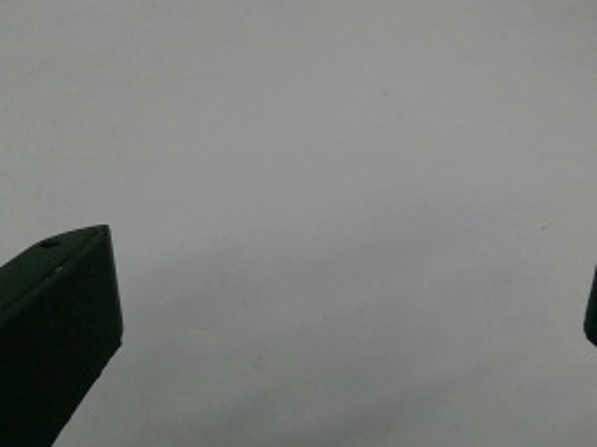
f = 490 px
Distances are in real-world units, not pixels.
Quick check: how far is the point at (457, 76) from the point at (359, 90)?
About 4.3 centimeters.

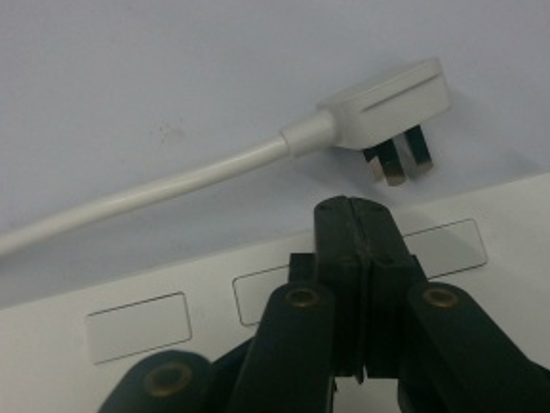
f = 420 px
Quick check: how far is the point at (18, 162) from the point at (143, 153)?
About 4.9 centimeters.

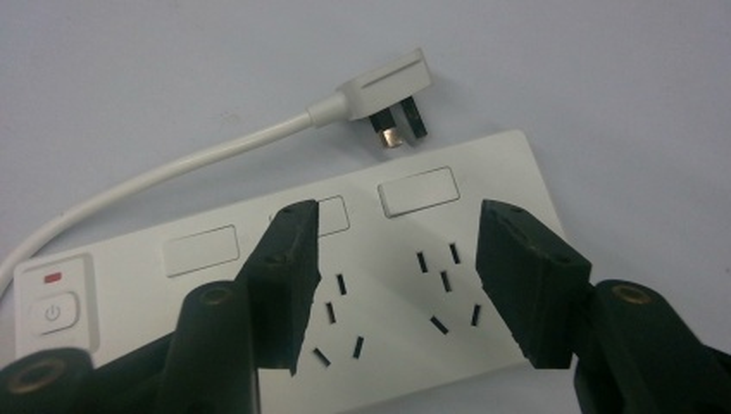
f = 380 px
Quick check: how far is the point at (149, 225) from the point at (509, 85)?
About 18.5 centimeters.

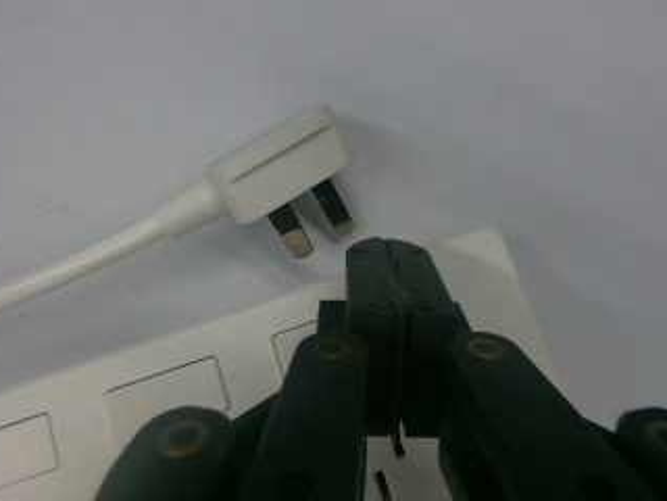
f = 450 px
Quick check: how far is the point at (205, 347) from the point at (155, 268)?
About 4.4 centimeters.

